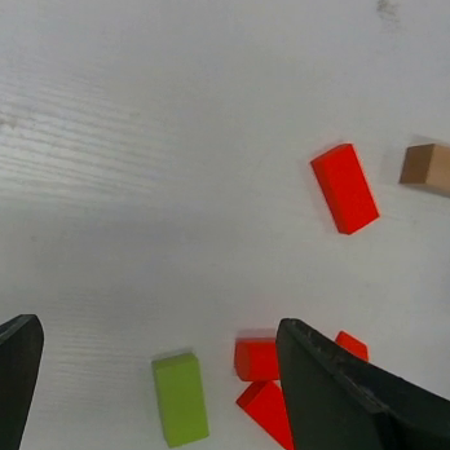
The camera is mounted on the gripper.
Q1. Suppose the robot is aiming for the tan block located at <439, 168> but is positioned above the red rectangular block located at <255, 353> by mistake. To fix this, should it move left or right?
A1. right

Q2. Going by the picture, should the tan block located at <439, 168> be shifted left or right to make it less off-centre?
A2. left

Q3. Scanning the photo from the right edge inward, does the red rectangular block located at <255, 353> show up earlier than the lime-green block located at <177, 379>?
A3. yes

